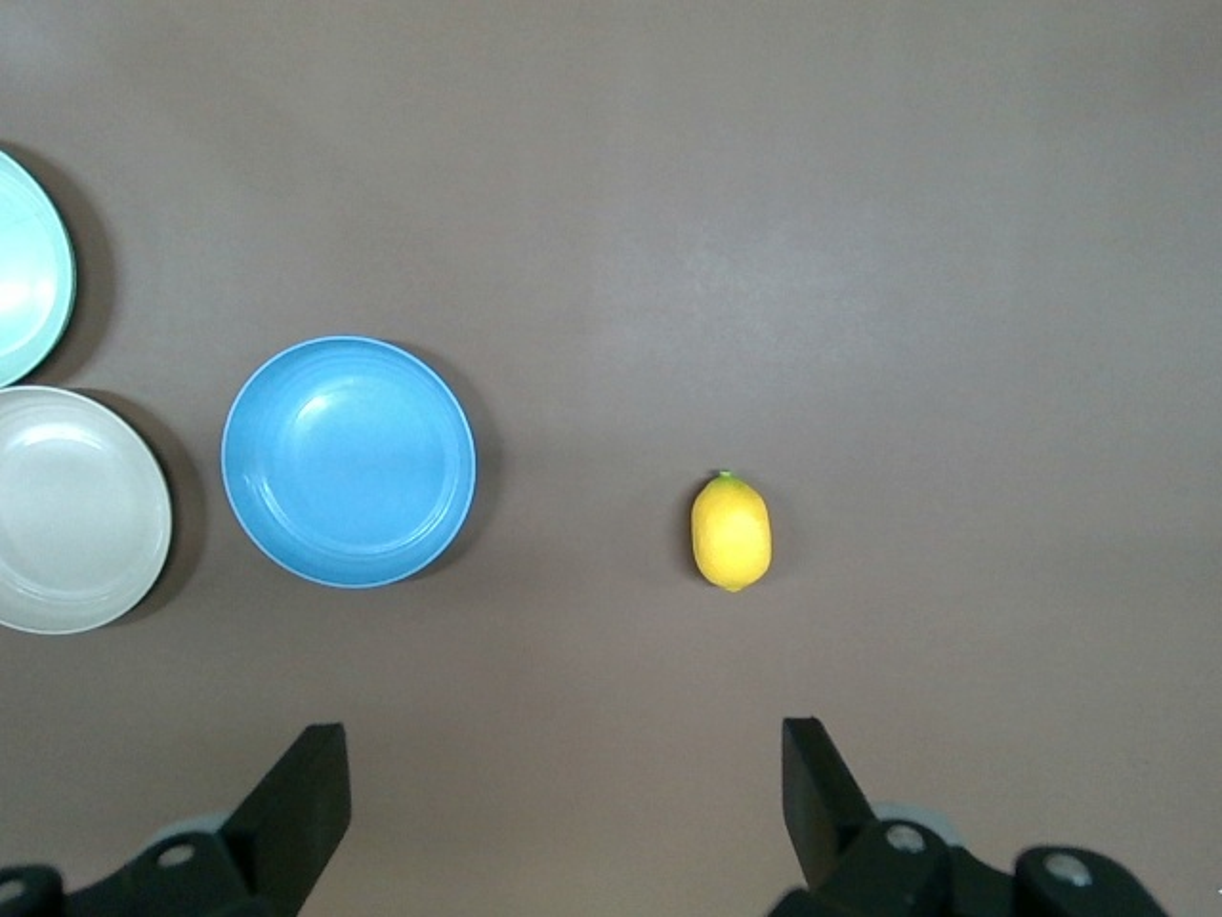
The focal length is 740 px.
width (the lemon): 2.4 inches
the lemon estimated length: 3.5 inches
